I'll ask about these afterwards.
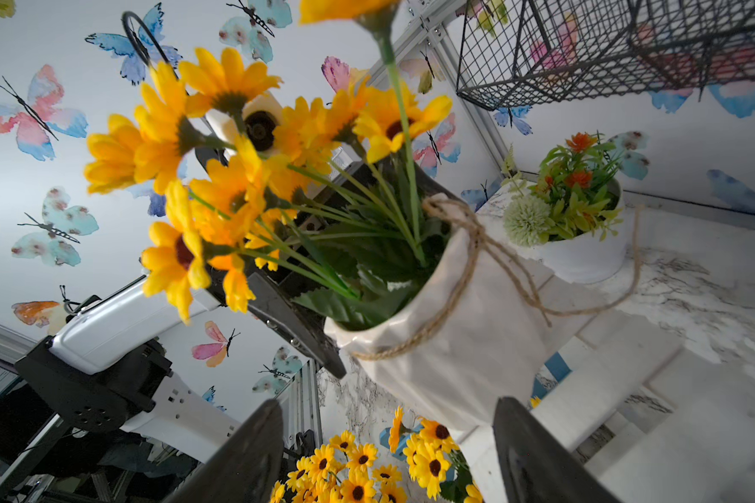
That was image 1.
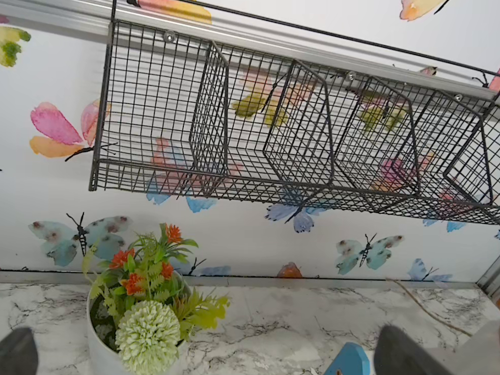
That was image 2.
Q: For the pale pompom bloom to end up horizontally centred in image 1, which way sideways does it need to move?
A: Left
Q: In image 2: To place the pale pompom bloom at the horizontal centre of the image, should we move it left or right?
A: Right
